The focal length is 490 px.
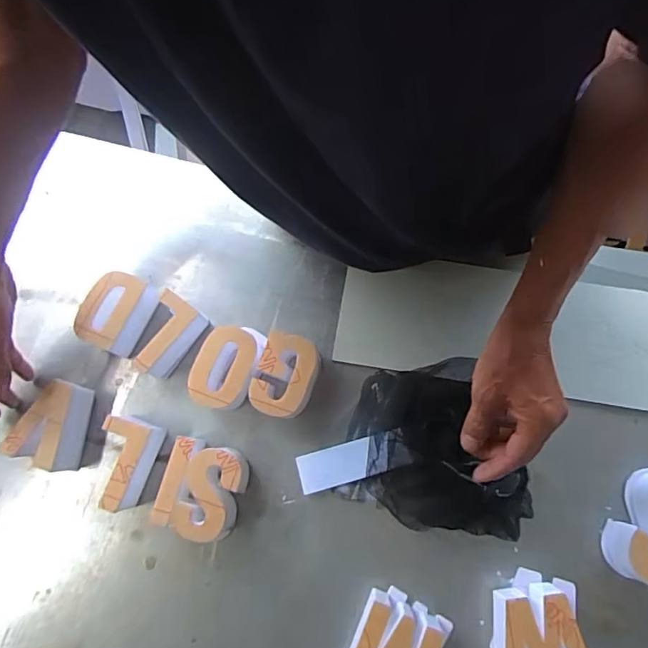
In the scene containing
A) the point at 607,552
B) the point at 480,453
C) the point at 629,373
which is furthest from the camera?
the point at 629,373

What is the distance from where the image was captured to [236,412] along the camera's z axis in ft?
1.834

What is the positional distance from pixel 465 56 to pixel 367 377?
0.329m

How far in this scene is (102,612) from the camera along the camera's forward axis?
51.7 centimetres

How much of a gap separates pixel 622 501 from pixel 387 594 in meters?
0.265

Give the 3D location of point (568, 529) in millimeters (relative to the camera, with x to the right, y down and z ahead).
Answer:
(256, 215, 501)

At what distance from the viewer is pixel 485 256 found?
567mm

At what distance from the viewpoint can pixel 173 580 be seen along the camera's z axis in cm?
51.8

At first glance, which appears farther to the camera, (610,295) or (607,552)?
(610,295)

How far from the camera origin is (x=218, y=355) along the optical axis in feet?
1.742

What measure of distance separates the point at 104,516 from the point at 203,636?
158mm

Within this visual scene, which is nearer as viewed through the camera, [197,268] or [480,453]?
[480,453]

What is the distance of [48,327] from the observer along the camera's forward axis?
0.617 metres

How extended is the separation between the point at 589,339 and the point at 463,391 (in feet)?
0.577

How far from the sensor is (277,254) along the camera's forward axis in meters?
0.607

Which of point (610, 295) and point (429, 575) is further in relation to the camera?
point (610, 295)

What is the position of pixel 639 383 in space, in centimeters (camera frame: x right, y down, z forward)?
(36.3, 6.9, 54.1)

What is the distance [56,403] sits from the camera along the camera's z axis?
0.527 metres

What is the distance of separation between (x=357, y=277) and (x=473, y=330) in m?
0.148

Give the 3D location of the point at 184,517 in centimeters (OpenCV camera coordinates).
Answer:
(-13.2, 18.6, 49.3)

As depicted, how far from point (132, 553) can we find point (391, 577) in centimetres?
26.4

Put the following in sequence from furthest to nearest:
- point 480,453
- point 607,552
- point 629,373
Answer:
point 629,373 → point 607,552 → point 480,453

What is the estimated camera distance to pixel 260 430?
549 millimetres
